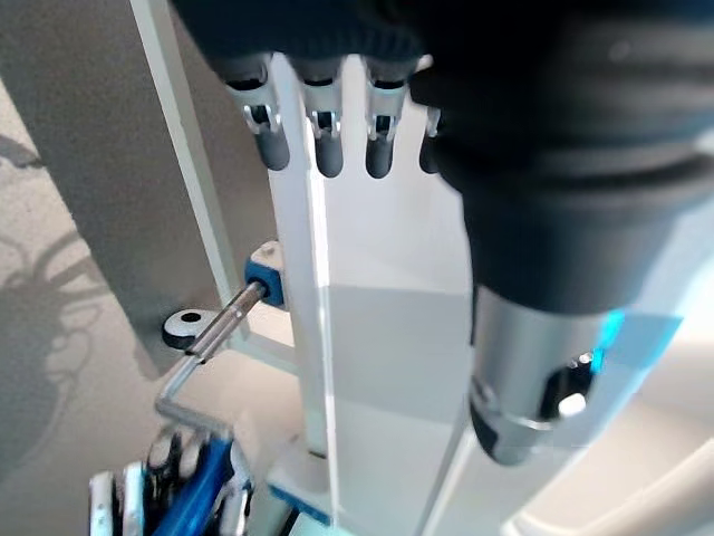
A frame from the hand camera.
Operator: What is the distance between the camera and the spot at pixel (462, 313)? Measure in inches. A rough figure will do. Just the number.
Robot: 8
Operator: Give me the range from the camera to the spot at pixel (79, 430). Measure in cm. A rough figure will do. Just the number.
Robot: 59
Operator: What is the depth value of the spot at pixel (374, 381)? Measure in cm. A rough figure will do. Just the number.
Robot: 28
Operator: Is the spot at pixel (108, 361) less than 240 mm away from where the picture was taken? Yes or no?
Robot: no
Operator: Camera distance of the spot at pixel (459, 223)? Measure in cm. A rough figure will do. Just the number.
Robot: 18
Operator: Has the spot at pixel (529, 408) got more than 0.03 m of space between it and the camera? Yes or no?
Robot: yes
